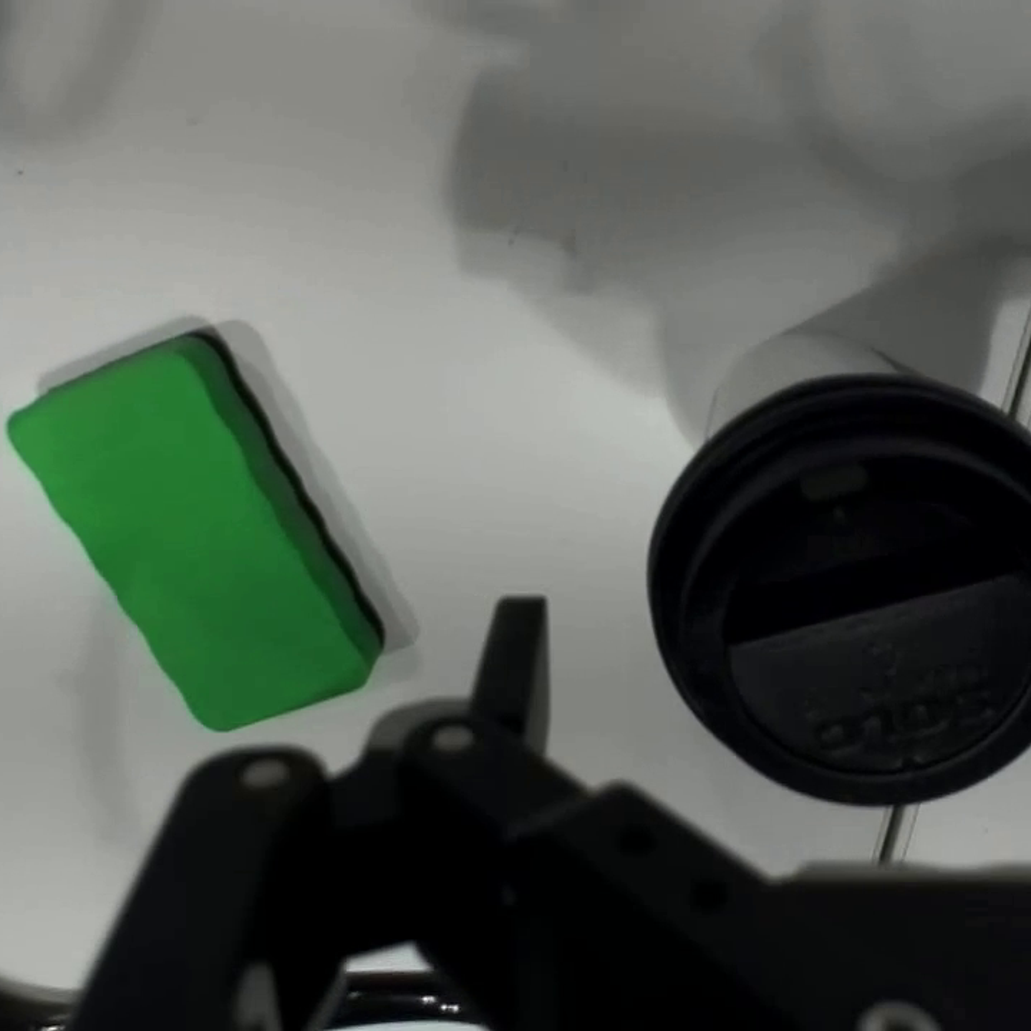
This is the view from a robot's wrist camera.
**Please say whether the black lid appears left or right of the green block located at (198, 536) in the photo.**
Right.

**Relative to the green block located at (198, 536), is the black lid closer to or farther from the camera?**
Closer.

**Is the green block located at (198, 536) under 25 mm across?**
No.

